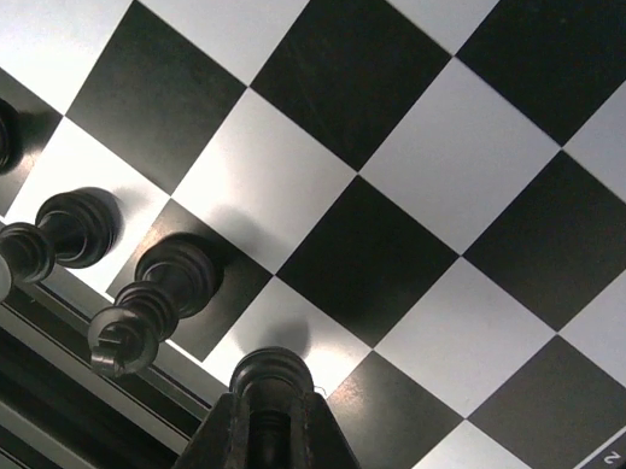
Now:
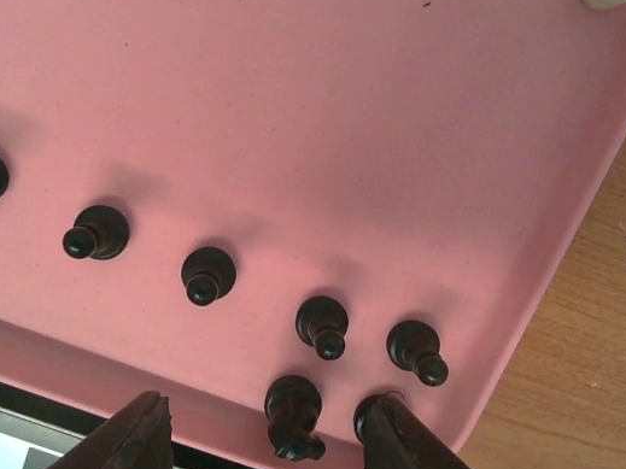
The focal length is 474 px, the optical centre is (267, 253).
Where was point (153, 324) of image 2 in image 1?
out of view
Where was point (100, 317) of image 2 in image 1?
out of view
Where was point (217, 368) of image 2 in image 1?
out of view
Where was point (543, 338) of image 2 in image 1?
out of view
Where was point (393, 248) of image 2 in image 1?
out of view
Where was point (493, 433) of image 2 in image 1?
out of view
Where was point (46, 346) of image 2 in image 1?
out of view
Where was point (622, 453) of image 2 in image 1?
out of view
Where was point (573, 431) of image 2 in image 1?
out of view
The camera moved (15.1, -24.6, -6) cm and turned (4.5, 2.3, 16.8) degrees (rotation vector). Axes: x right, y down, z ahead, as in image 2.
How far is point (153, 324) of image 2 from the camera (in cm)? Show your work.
Match in image 1: out of view, so can't triangulate
Estimated depth ≈ 14.5 cm
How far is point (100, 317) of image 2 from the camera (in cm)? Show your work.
Match in image 1: out of view, so can't triangulate
Estimated depth ≈ 14.4 cm
